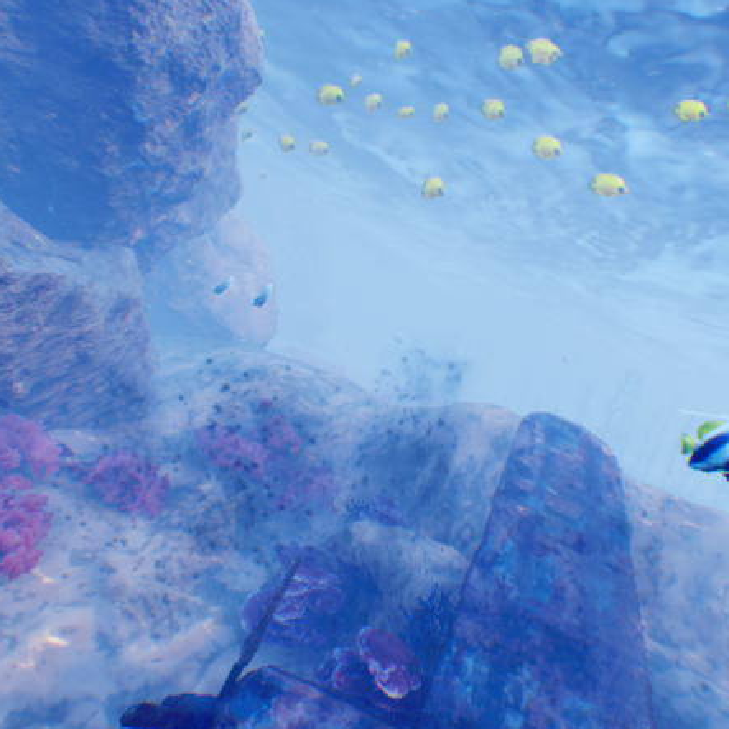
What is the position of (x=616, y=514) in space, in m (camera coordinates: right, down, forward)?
(4.07, 2.37, 8.38)

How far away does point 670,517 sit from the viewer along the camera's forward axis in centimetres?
1012

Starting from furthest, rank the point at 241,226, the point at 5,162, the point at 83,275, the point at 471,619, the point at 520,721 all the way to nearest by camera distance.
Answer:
1. the point at 241,226
2. the point at 5,162
3. the point at 83,275
4. the point at 471,619
5. the point at 520,721

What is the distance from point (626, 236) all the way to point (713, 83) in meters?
13.6

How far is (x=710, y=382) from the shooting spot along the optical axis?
63.3 metres

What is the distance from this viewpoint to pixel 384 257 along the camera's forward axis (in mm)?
72505

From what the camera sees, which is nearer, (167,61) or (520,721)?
(520,721)

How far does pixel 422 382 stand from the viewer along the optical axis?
54.9m

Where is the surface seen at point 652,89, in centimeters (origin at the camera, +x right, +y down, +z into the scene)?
(761, -726, 1256)

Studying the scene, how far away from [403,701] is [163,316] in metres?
16.9

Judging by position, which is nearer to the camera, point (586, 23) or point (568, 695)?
point (568, 695)

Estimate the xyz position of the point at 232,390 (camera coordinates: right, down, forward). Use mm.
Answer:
(-3414, 607, 14549)

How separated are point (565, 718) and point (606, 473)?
12.9 feet

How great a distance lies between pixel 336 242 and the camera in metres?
78.3

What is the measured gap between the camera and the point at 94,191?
1059 cm

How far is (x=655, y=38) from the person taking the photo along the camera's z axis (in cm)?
1076

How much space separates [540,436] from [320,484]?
4882 mm

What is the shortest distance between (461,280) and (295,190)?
24553 millimetres

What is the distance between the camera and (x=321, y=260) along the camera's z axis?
166 feet

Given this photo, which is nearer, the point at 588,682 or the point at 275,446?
the point at 588,682

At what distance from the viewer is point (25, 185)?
35.2 feet

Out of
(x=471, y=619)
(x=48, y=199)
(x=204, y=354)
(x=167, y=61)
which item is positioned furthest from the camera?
(x=204, y=354)

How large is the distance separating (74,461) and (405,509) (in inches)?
250
